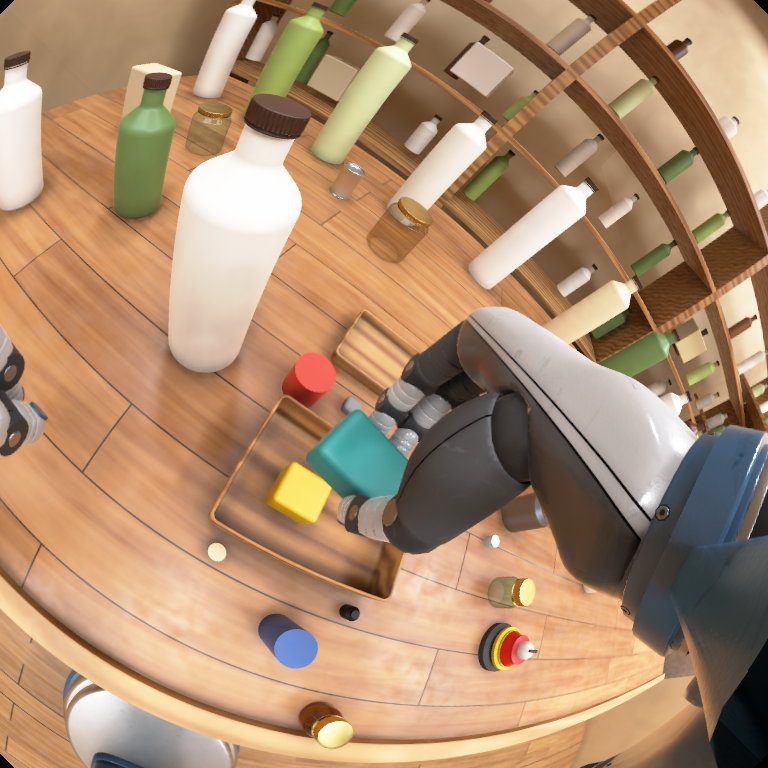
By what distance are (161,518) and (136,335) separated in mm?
247

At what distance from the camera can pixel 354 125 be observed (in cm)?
71.4

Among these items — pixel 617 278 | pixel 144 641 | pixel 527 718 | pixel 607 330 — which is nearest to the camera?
pixel 144 641

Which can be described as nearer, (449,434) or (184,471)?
(449,434)

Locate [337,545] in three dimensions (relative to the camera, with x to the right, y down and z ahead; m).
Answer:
(-0.063, 0.218, 0.393)

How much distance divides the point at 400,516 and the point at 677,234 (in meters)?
2.172

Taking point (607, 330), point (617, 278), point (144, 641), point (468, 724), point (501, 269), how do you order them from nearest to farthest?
point (144, 641) < point (468, 724) < point (501, 269) < point (607, 330) < point (617, 278)

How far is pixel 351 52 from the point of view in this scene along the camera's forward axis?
1.328m

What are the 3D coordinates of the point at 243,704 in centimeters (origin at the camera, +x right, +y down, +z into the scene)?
(-17.0, 38.8, 22.2)

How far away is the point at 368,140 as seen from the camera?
4.194 feet

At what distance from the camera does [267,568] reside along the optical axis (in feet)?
1.092

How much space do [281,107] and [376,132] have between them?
5.741ft

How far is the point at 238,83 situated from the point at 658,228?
2664 mm

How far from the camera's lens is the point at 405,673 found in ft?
1.132

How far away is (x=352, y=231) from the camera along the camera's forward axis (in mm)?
721

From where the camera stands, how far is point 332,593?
0.360 metres

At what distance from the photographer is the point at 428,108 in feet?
5.086

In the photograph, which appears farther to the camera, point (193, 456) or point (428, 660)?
point (428, 660)

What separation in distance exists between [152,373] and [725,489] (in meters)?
0.489

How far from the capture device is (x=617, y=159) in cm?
132.9

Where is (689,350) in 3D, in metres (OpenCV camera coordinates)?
(2.083, -0.228, 1.477)

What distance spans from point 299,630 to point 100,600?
0.236 m

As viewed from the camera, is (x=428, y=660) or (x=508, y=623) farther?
(x=508, y=623)
